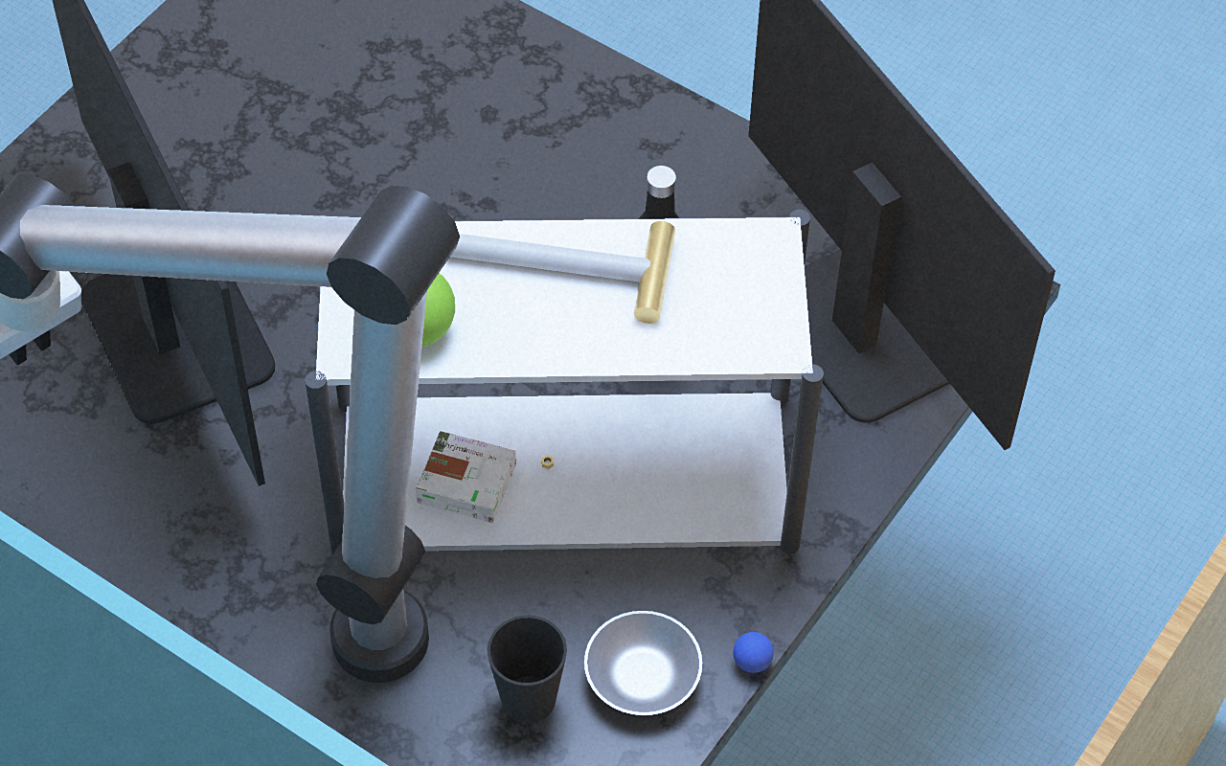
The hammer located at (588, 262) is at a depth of 2.55m.
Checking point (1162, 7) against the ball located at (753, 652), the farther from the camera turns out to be point (1162, 7).
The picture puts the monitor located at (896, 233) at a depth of 2.75m.
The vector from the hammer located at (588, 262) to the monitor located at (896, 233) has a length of 0.39m.
